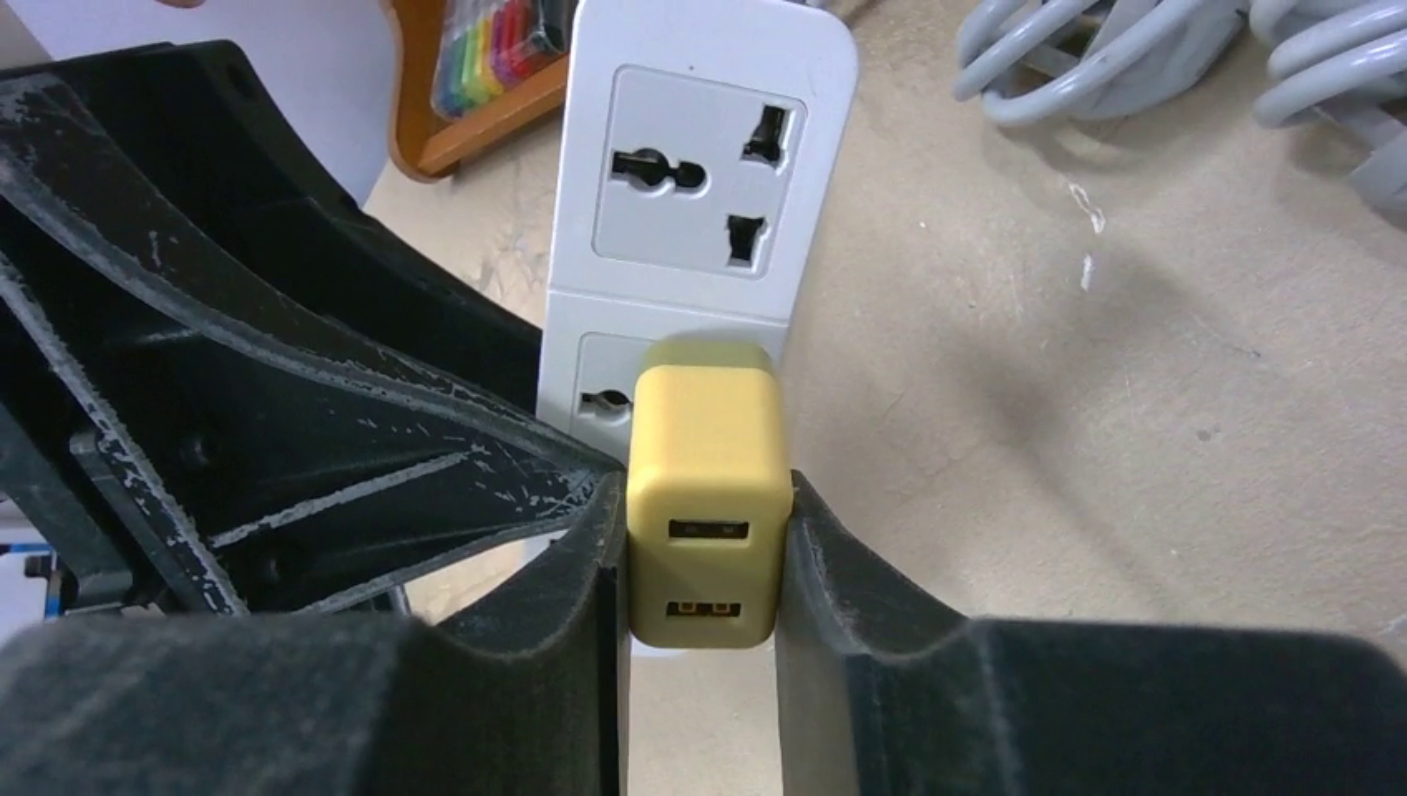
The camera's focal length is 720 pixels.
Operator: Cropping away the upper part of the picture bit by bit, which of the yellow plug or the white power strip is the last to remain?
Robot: the yellow plug
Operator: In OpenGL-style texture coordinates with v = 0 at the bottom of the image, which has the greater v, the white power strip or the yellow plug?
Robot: the white power strip
